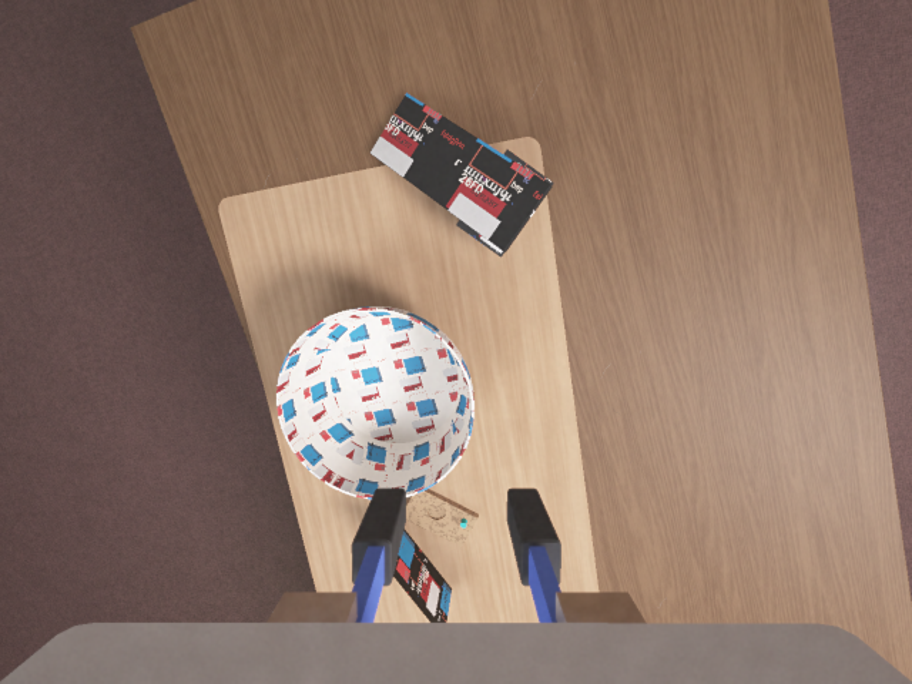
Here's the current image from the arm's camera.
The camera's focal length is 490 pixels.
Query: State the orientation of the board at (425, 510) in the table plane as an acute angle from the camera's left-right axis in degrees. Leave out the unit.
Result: 26
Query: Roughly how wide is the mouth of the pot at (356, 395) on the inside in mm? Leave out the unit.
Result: 192
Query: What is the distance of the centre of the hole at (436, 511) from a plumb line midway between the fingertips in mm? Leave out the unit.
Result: 243
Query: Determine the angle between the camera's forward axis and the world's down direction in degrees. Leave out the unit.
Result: 13
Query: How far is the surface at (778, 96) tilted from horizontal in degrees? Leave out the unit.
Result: 0
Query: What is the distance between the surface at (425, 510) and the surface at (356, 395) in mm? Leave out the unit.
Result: 161
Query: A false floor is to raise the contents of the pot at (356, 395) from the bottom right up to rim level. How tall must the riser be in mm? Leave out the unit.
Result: 88
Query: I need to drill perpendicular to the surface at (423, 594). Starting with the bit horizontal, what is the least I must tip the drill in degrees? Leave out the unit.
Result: 0
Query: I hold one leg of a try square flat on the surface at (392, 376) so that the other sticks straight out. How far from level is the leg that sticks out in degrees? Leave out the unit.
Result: 90
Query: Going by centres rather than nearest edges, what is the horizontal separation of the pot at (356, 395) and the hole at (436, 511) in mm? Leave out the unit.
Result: 165
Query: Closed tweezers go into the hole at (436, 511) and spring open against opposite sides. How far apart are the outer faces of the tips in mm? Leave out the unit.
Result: 22
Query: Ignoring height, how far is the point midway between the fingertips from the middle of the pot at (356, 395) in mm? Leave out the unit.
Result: 136
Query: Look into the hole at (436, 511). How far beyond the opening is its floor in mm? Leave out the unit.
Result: 4
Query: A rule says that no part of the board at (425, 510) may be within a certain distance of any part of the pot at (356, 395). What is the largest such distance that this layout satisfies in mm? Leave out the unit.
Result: 47
